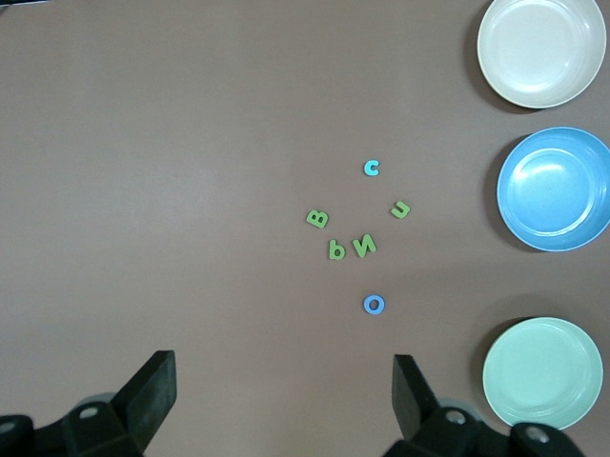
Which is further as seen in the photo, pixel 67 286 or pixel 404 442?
pixel 67 286

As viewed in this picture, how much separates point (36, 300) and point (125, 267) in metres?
0.164

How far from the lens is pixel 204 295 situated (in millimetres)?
620

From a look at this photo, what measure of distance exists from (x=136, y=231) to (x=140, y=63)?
0.902 ft

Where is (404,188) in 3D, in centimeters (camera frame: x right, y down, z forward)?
(16.0, -7.2, 61.0)

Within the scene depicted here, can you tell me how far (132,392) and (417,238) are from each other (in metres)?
0.552

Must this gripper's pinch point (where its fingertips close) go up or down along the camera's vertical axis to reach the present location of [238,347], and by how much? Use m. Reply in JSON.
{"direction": "down", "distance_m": 0.134}

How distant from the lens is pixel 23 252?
2.016 feet

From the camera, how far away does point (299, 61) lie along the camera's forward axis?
1.955 ft

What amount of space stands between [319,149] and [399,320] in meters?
0.317

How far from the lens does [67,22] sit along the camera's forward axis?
591 millimetres

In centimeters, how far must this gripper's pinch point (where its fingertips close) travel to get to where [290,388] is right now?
51.1

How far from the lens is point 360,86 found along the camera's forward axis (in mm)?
599

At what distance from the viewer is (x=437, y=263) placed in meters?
0.618

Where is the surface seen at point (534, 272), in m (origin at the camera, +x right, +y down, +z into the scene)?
(0.383, 0.068, 0.620)

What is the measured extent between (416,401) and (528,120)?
635mm

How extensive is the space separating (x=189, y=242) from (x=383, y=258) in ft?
1.067

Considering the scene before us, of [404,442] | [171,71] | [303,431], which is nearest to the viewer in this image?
[404,442]

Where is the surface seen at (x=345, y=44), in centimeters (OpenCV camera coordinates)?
(6.1, -30.5, 59.4)

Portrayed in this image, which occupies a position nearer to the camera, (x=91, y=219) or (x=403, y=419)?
(x=403, y=419)

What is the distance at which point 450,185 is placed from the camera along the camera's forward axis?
610mm

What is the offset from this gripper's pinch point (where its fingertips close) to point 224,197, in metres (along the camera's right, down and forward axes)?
(-0.128, -0.120, 0.446)

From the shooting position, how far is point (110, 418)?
0.107m

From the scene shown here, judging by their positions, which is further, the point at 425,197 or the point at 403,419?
the point at 425,197

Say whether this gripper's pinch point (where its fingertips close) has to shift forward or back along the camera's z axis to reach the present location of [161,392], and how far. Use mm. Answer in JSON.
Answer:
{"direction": "back", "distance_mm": 27}

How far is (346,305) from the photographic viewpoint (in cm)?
62.2

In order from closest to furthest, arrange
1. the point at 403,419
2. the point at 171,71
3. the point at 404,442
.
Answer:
the point at 404,442
the point at 403,419
the point at 171,71
